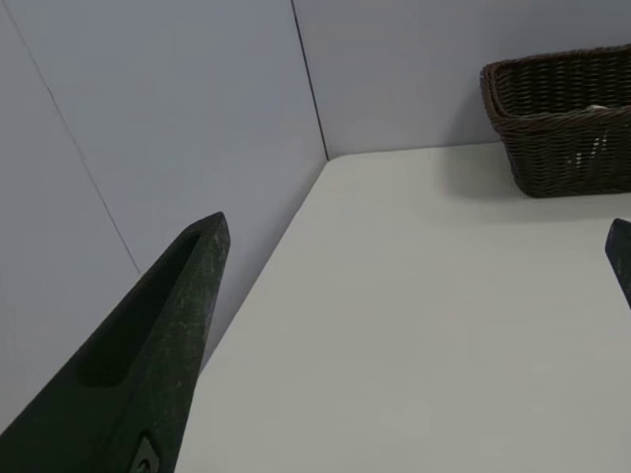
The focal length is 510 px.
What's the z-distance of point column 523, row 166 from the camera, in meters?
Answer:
0.480 m.
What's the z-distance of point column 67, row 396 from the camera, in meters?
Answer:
0.075 m.
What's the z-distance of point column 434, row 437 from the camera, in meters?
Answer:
0.298 m.
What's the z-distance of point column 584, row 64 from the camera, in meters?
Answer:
0.553 m.
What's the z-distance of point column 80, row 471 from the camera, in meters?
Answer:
0.064 m.
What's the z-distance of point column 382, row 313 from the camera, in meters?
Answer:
0.408 m.
